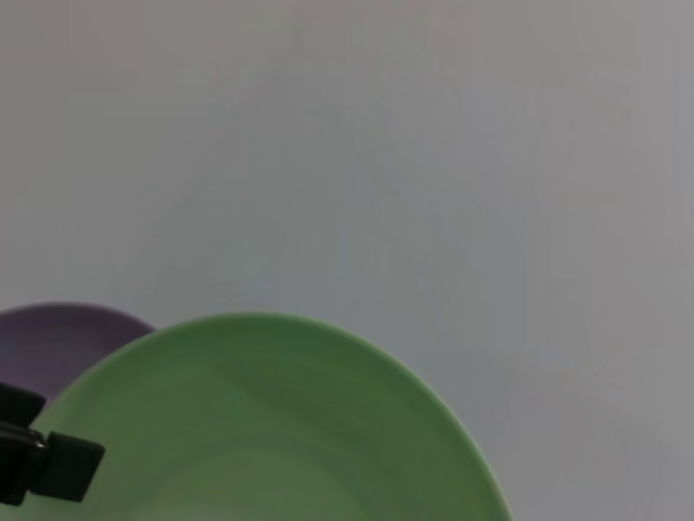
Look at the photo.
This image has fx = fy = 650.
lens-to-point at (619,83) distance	61.1 cm
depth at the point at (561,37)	63.3 cm
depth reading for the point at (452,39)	64.4 cm
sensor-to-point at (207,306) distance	57.2 cm
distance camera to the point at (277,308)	56.7 cm
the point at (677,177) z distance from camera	57.5 cm
